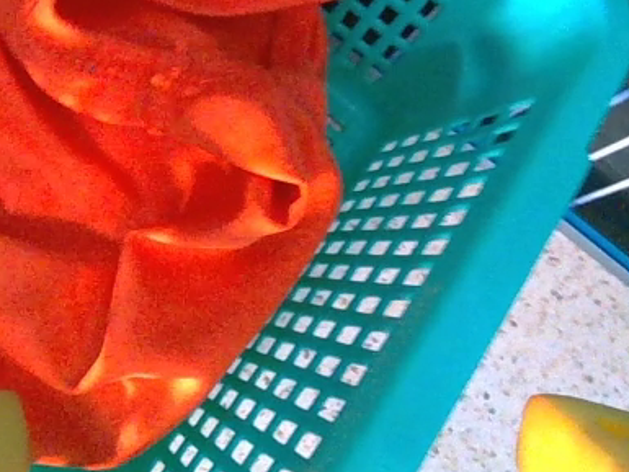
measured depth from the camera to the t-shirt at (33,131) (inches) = 7
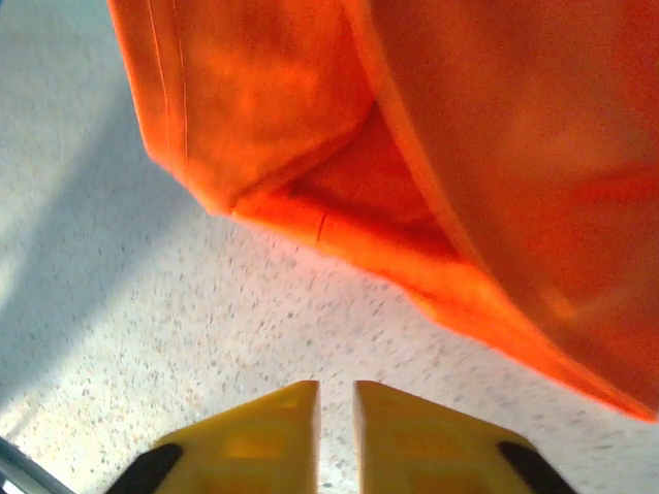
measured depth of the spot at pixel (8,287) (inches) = 16
